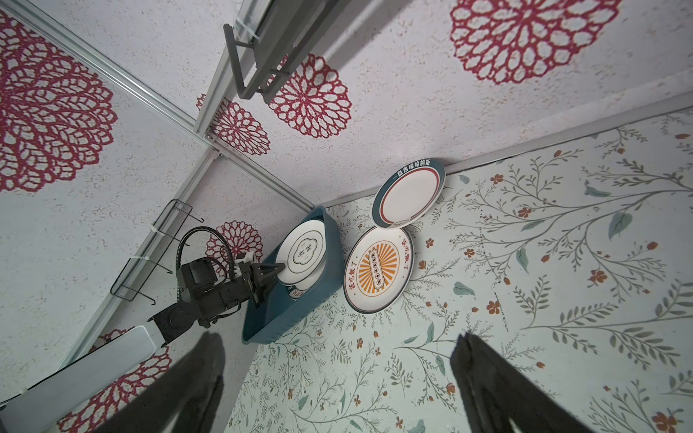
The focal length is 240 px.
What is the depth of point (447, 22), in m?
0.324
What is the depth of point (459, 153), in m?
0.489
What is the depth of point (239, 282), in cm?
56.4
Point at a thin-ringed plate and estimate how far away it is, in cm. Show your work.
Position in the image: (381, 257)
Opposite edges: (369, 313), (386, 229)
Size in the image = √((386 − 369)² + (313 − 229)²) = 86 px
Physical size ≈ 16.2 cm
Depth = focal length × physical size ÷ size in the image = 240 × 16.2 ÷ 86 = 45.2 cm
